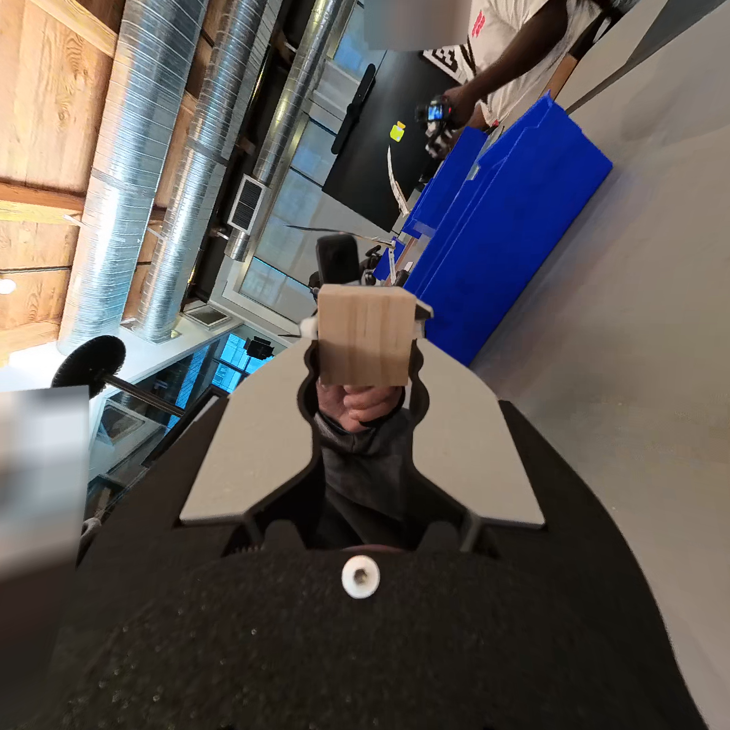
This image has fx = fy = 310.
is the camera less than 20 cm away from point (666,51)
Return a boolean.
False
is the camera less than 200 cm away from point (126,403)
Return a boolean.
False
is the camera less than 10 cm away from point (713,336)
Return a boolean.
False
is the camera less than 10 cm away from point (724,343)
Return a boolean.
False
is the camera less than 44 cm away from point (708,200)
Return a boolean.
True
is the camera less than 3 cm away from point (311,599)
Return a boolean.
False
